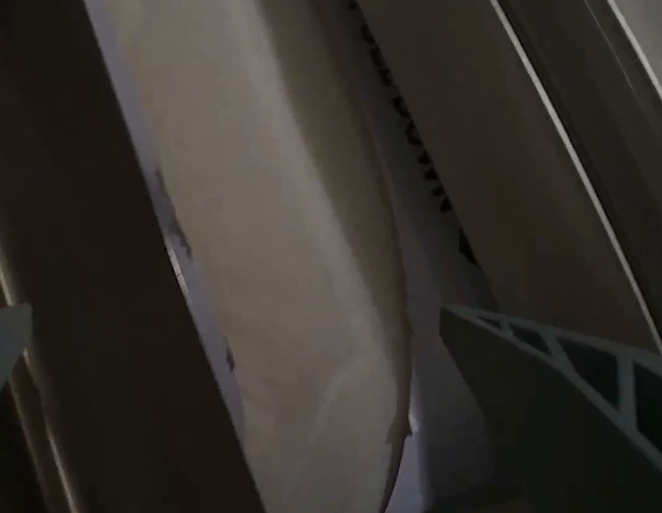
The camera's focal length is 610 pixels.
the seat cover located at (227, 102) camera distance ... 7 inches.
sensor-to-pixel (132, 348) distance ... 7 inches.
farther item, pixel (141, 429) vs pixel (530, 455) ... Pixel (141, 429).
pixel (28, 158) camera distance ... 7 inches.
